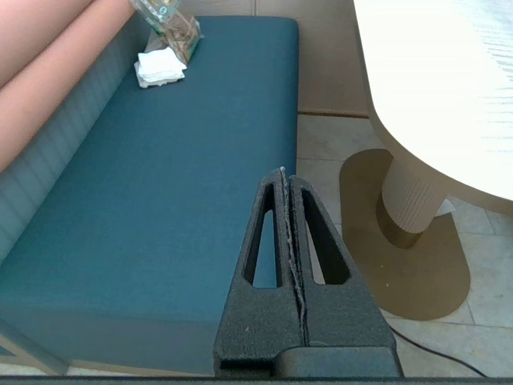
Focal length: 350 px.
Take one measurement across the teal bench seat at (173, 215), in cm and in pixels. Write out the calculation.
Physical size ≈ 127.1 cm
Endpoints: (78, 360), (297, 27)
Size in pixels = √((297 - 78)² + (360 - 27)²) = 399 px
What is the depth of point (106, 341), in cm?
69.8
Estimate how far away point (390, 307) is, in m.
1.04
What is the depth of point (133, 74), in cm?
108.0
